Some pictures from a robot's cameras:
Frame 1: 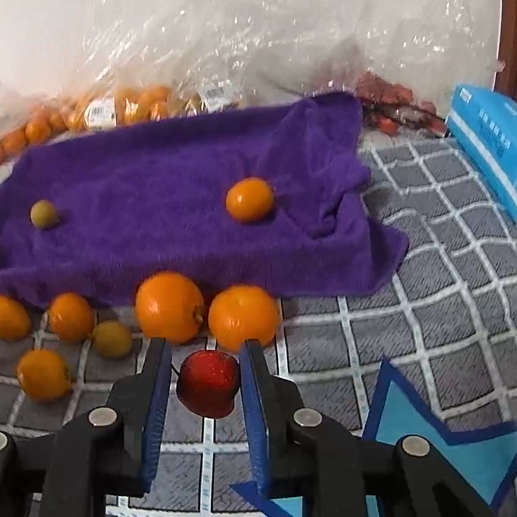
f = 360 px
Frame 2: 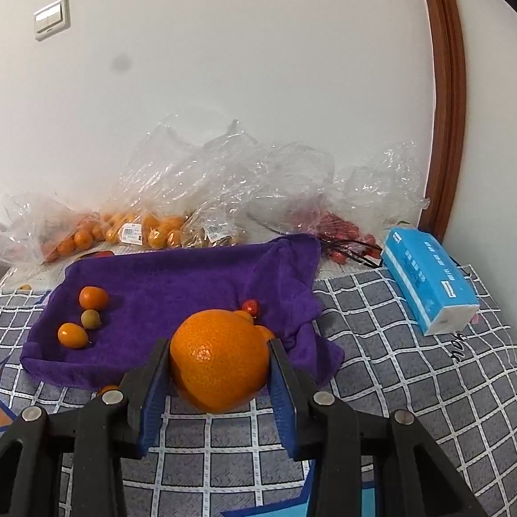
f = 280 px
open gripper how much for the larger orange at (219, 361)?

3.8 centimeters

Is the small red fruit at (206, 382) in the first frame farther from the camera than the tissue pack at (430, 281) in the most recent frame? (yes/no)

No

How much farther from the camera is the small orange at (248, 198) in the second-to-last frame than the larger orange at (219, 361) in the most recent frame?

16.7 centimeters

